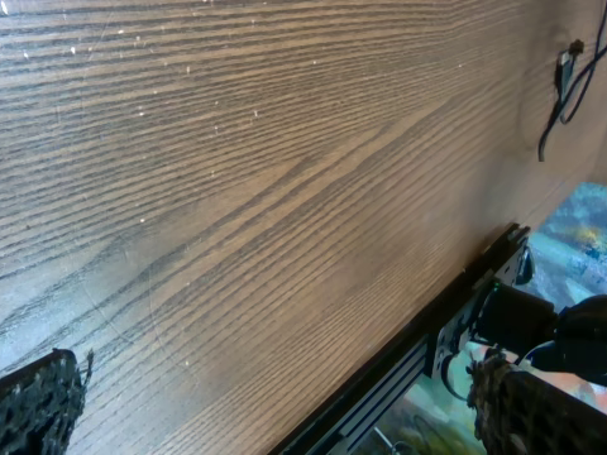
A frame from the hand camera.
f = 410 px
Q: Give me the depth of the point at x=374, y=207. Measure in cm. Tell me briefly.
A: The distance between the lens and the point at x=374, y=207 is 28.4 centimetres.
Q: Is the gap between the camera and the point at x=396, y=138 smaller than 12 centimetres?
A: No.
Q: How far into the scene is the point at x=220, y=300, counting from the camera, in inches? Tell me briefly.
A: The estimated depth of the point at x=220, y=300 from the camera is 8.1 inches.
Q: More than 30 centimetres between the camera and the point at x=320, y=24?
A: No.
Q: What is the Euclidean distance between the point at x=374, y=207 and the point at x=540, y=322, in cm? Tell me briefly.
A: The distance separating the point at x=374, y=207 and the point at x=540, y=322 is roughly 22.9 centimetres.
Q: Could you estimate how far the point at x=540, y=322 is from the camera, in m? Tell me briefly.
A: From the lens, the point at x=540, y=322 is about 0.393 metres away.
